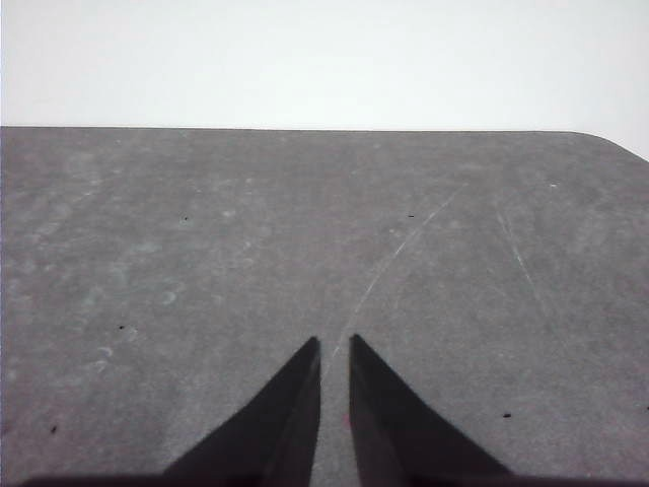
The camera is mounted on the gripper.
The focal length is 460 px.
Operator: In this picture, how far from the camera is the spot at (475, 93)? [centimeters]
Robot: 66.6 centimeters.
Operator: How far away does the spot at (322, 133) sit from the point where this was shot? [centimeters]
Robot: 68.7 centimeters.
Operator: The spot at (129, 420) or the spot at (248, 64), farther from camera?
Robot: The spot at (248, 64).
Operator: How far into the scene is the spot at (313, 254), counting from the camera? [centimeters]
Robot: 40.0 centimeters.
Operator: So how far away from us is the spot at (202, 400) in this picture? [centimeters]
Robot: 26.4 centimeters.
Operator: If I'm looking through this camera, how far away is the spot at (417, 311)? [centimeters]
Robot: 33.7 centimeters.
Operator: Kindly provide the distance between the spot at (248, 64) and the spot at (417, 311). [centimeters]
Robot: 46.0 centimeters.
Operator: Length of the straight line joining the spot at (129, 420) and the spot at (475, 93)? [centimeters]
Robot: 61.0 centimeters.
